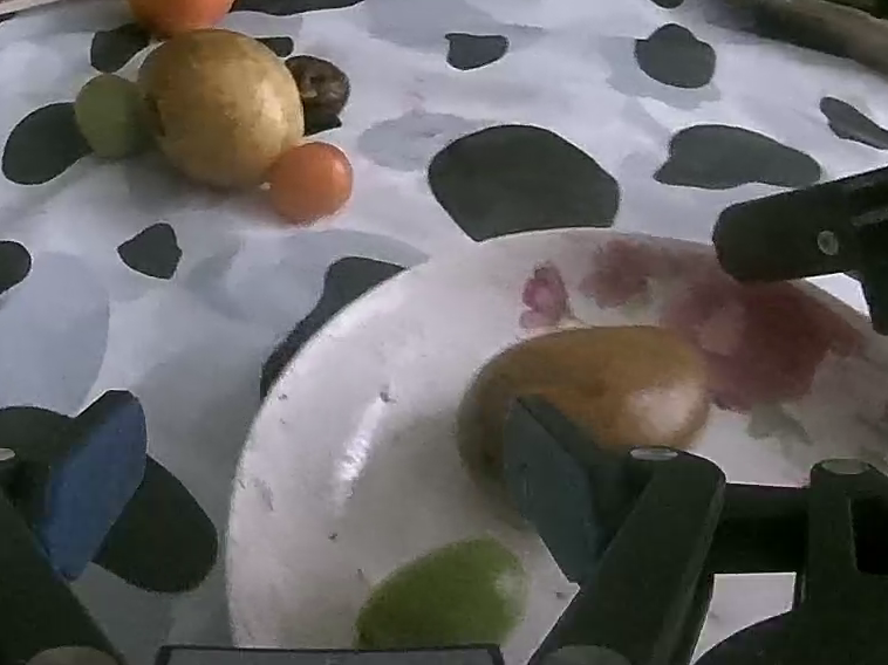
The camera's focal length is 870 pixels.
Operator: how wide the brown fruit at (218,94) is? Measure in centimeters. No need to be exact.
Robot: 5 cm.
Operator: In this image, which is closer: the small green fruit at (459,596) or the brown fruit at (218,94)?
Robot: The small green fruit.
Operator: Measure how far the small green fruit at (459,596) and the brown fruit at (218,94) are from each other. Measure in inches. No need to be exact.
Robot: 7 in.
